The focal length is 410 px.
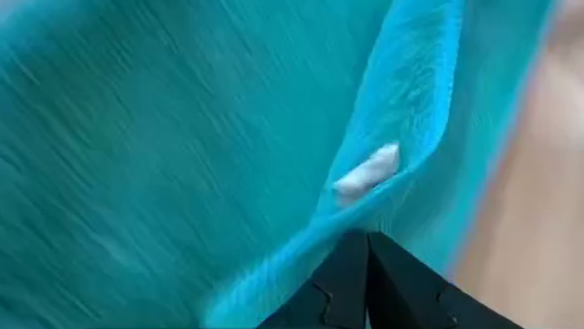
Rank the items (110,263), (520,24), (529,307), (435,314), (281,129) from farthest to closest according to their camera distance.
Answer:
(520,24)
(529,307)
(281,129)
(110,263)
(435,314)

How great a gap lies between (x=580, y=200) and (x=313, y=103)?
13.8cm

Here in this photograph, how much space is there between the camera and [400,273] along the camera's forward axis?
76 mm

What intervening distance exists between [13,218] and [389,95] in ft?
0.35

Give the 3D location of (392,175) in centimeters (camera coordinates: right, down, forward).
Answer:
(3.1, 0.3, 12.2)

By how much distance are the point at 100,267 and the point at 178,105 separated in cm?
4.4

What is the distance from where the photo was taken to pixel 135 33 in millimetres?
109

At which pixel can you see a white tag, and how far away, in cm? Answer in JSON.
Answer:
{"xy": [368, 168], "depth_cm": 12.0}

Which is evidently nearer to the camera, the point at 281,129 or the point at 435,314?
the point at 435,314

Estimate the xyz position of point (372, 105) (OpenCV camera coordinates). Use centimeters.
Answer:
(2.6, -1.9, 13.1)

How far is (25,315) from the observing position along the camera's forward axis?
9.1cm

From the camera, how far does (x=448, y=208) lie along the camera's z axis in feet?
0.45

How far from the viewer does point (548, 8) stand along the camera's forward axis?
0.589 feet

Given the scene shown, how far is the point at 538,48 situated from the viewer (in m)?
0.17

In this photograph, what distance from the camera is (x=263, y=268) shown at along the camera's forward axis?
0.11 metres

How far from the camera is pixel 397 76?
0.13 metres

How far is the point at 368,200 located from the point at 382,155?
1.6cm

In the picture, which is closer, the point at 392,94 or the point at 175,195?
the point at 175,195
